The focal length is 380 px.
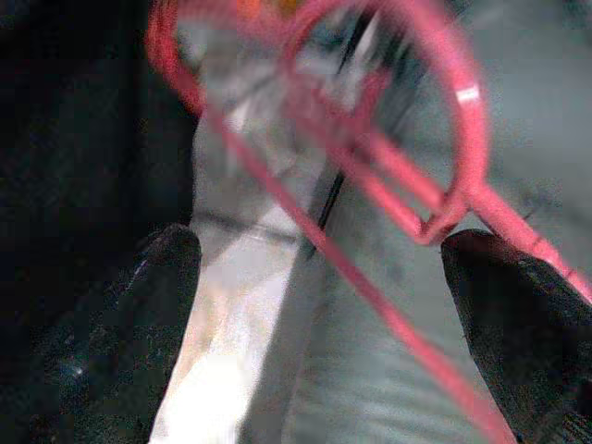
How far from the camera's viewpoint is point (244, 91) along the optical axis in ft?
3.143

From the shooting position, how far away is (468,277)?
0.087m

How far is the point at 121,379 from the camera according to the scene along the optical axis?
0.062m

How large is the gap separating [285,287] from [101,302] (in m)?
0.747

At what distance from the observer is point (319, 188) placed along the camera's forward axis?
926 millimetres

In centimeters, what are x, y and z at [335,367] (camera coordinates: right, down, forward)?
(4.2, 16.3, 40.6)

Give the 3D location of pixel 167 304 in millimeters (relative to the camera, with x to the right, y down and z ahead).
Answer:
(-27, 18, 78)

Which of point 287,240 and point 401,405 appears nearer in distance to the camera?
point 401,405

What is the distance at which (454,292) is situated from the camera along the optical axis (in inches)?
3.75

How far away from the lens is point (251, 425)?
26.07 inches

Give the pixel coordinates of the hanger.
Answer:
(370,176)

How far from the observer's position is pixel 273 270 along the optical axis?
2.656 feet

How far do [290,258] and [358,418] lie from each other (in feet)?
1.563

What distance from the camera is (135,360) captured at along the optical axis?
0.066 m

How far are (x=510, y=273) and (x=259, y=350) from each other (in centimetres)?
71.3

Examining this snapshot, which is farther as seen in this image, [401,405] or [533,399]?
[401,405]

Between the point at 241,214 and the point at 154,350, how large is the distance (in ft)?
2.597

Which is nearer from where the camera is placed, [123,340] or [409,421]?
[123,340]
